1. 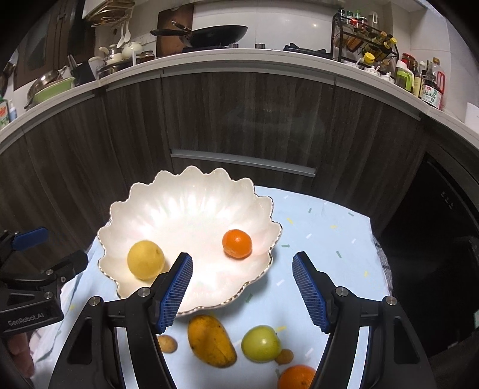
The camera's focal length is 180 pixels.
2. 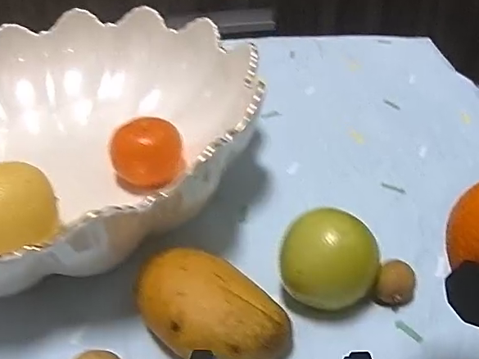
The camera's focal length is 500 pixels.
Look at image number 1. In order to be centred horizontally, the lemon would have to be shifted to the right.
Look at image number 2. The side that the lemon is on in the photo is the left.
